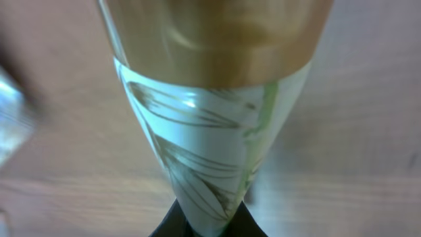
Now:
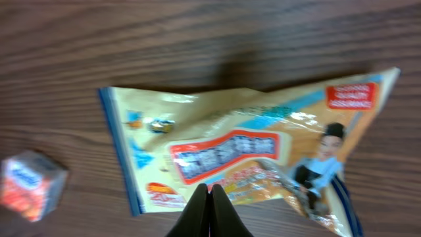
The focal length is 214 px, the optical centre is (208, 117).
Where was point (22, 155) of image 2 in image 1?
out of view
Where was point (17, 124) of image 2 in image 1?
out of view
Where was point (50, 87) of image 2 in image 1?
out of view
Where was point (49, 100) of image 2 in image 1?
out of view
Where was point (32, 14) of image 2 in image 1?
out of view
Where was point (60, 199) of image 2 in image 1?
out of view
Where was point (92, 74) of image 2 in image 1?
out of view
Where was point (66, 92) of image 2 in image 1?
out of view
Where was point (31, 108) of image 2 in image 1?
out of view
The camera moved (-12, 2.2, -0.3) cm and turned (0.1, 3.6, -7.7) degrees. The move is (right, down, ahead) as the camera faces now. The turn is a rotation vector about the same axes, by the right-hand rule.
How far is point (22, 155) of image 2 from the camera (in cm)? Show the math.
Match in image 1: out of view, so can't triangulate
Depth ≈ 23.3 cm
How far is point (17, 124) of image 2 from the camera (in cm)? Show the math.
Match in image 1: out of view, so can't triangulate
Depth ≈ 23.7 cm
